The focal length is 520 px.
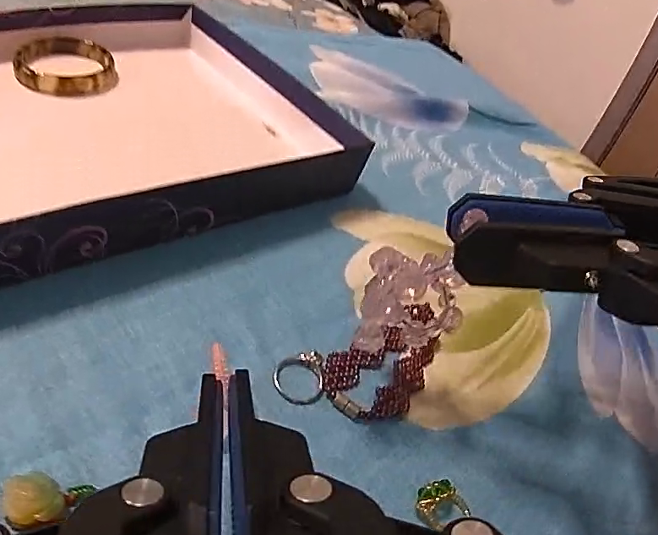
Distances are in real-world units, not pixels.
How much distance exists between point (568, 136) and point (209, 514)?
5.620 ft

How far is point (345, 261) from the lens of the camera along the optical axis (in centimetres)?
24.1

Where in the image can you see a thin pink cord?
(221, 357)

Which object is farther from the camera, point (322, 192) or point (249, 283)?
point (322, 192)

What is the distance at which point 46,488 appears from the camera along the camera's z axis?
4.44 inches

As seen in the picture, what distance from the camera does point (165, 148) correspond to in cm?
24.7

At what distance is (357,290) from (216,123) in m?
0.129

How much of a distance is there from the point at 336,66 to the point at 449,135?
0.110 m

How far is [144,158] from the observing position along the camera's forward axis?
0.772 feet

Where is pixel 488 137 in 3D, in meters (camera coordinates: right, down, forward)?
(0.143, -0.110, 0.432)

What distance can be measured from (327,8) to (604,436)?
2.836 ft

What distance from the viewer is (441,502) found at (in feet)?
0.554

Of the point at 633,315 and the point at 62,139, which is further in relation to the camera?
the point at 62,139

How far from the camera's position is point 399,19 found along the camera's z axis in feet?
5.149

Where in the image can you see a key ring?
(294, 377)

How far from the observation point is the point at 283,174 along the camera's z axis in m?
0.225

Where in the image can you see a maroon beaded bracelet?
[383, 374]

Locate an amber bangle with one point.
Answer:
[63,68]

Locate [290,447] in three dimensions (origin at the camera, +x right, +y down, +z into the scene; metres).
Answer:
(-0.006, 0.034, 0.094)

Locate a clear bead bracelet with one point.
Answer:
[409,276]

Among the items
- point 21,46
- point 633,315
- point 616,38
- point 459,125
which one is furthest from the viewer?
point 616,38

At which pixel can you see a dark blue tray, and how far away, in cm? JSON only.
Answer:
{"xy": [45, 260], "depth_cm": 16.1}

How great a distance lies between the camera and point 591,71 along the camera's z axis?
1.395 m
